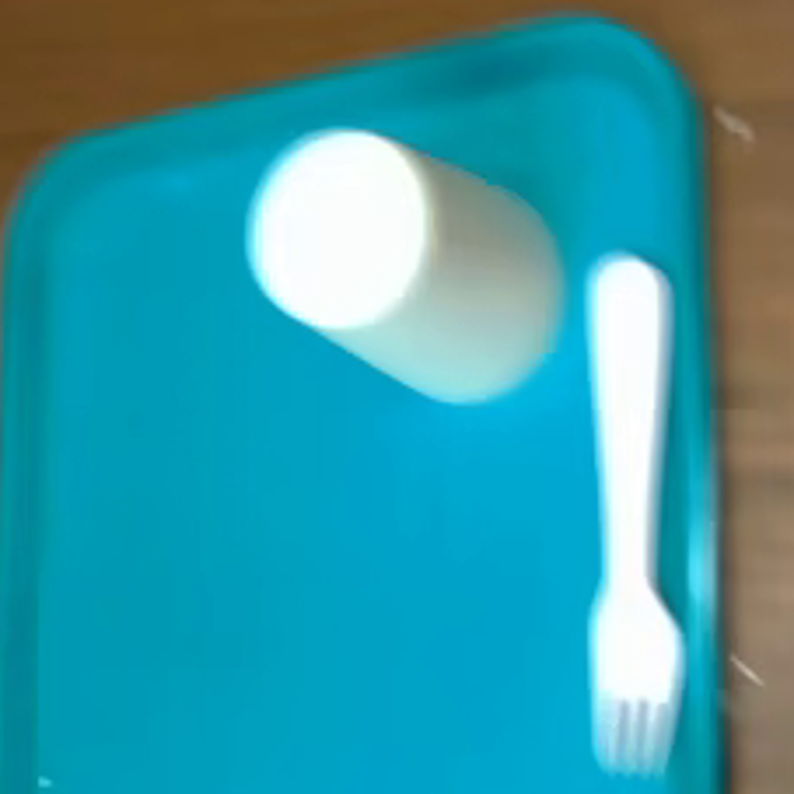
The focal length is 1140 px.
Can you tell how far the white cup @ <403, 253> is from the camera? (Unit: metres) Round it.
It's about 0.31 metres away.
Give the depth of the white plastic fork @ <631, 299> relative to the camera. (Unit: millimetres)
Close to 356 millimetres.
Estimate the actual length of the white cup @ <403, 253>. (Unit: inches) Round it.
Roughly 4 inches.
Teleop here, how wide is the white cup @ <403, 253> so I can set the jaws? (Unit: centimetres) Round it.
Roughly 6 centimetres.
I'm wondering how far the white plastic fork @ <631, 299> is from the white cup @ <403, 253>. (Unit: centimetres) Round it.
About 8 centimetres.
